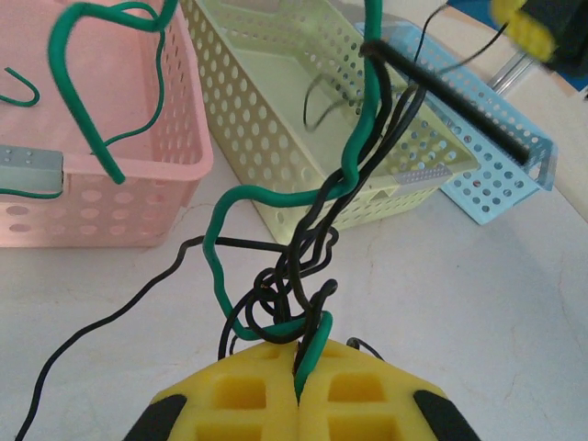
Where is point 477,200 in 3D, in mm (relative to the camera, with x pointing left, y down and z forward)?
(-217, -23, 427)

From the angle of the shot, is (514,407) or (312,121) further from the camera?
(312,121)

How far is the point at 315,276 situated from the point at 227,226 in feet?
0.249

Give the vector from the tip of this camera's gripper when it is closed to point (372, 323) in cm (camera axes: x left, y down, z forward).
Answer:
(-5.7, 4.4, 17.9)

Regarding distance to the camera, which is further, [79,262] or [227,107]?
[227,107]

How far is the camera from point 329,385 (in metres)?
0.069

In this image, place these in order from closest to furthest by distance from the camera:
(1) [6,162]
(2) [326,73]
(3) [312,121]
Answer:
(1) [6,162] → (3) [312,121] → (2) [326,73]

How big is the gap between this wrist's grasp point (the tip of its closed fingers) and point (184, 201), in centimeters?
12.7

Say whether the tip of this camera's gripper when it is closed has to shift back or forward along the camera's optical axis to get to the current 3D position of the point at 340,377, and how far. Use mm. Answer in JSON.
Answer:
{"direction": "back", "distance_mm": 22}

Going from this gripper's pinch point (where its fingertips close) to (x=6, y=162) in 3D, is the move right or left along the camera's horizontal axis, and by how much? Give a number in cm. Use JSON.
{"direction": "left", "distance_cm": 10.7}

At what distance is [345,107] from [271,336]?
39.8cm

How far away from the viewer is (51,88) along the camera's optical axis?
26.5cm

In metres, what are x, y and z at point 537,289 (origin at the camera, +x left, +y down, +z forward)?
(-0.279, 0.080, 0.412)

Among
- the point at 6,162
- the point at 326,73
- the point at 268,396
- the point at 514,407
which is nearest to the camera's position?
the point at 268,396

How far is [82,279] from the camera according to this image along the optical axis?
0.650ft

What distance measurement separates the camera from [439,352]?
0.936ft

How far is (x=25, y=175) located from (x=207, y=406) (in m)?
0.126

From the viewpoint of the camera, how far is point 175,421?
0.057 m

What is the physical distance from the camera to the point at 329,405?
0.199 feet

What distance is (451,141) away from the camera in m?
0.354

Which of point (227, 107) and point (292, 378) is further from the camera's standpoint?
point (227, 107)

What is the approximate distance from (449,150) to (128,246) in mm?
302

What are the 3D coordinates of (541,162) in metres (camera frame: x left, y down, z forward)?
(-0.325, -0.076, 0.471)

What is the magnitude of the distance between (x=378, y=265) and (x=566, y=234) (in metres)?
0.417

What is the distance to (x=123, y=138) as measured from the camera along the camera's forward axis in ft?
0.872

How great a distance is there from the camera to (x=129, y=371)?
0.595 ft

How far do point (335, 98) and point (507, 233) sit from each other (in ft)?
0.921
